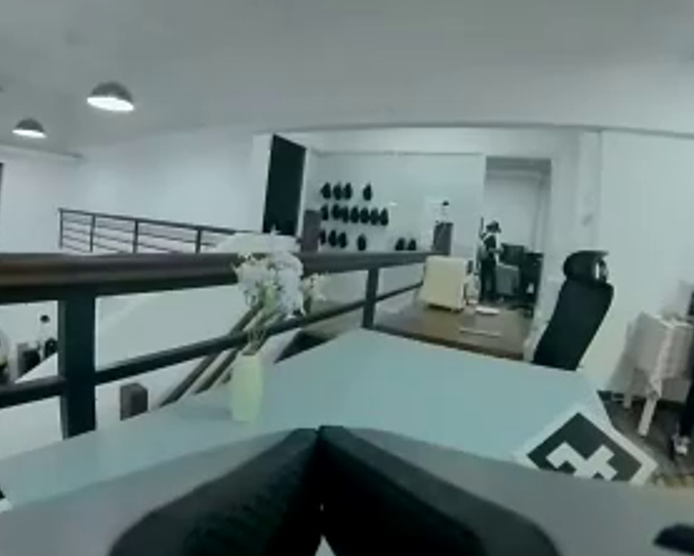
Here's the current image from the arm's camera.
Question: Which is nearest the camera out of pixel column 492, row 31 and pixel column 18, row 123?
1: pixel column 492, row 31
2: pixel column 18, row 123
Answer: 1

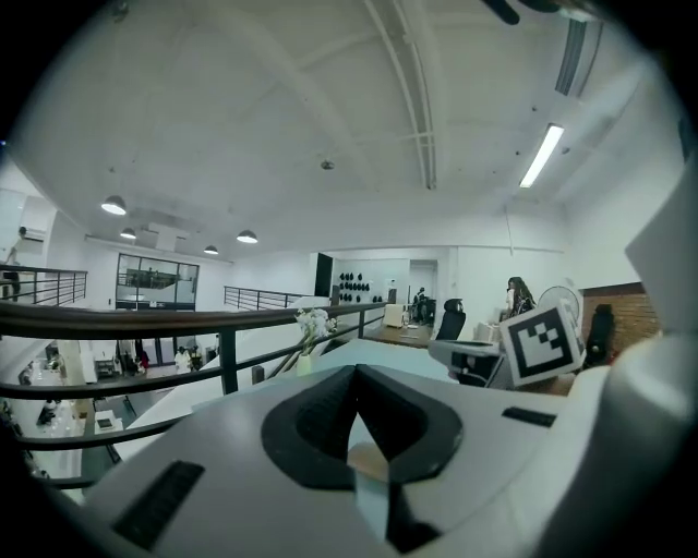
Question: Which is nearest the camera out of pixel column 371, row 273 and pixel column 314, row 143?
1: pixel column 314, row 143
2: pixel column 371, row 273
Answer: 1

